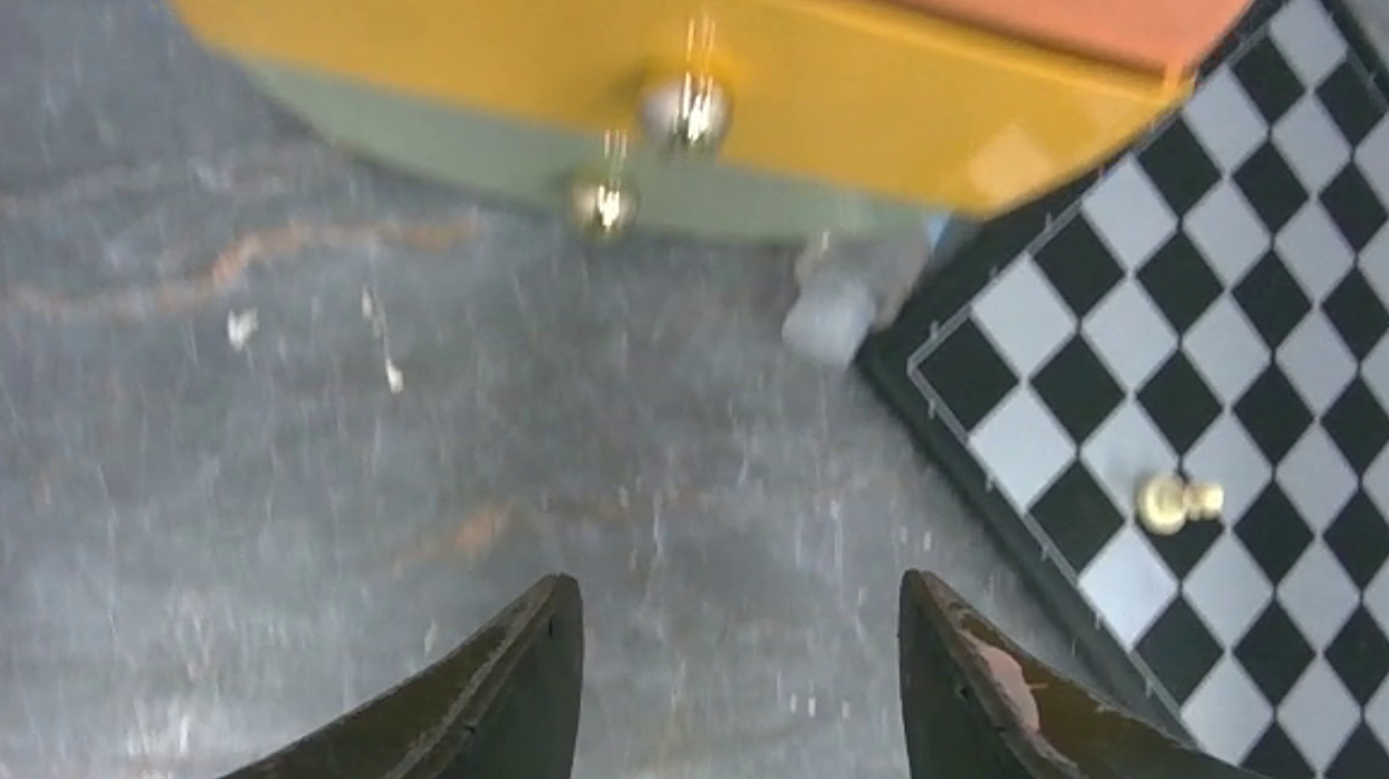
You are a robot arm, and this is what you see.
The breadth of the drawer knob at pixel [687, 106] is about 2.0 centimeters.
